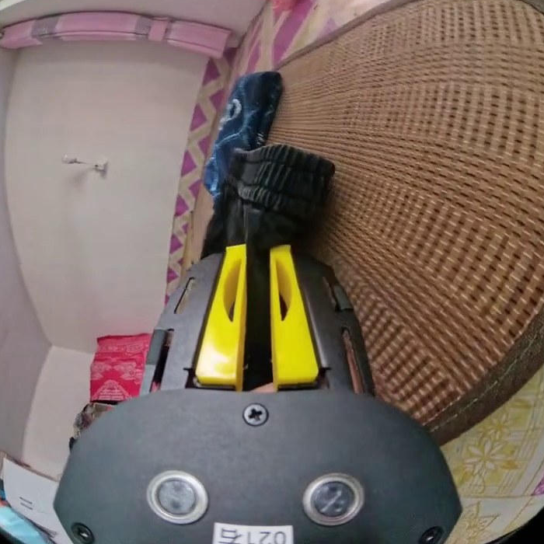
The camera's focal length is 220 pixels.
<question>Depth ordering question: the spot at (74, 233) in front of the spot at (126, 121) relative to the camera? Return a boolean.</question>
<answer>false</answer>
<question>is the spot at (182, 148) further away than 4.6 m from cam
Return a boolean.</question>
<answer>false</answer>
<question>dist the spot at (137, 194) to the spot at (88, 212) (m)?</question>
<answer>Just about 0.97 m.</answer>
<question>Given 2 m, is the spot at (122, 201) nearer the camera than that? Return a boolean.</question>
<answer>false</answer>
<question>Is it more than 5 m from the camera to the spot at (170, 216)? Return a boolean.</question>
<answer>false</answer>
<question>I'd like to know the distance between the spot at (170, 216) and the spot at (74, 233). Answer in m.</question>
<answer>1.88 m or so.</answer>
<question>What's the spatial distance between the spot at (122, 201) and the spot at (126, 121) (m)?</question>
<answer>About 1.28 m.</answer>
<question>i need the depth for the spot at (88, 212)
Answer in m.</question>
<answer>The depth is 2.82 m.</answer>
